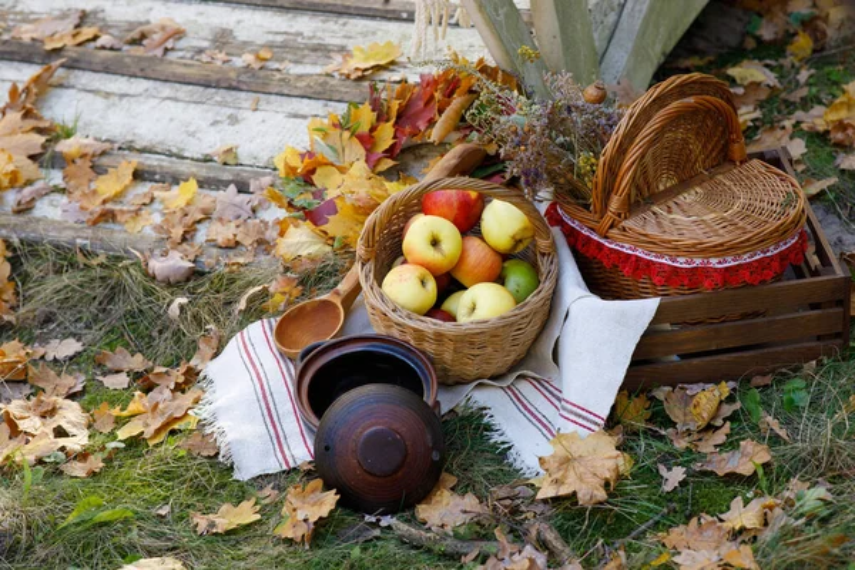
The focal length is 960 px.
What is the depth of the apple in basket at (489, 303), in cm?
300.6
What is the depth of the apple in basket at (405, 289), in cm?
303.5
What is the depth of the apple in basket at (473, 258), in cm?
314.5
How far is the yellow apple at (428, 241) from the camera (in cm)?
309.0
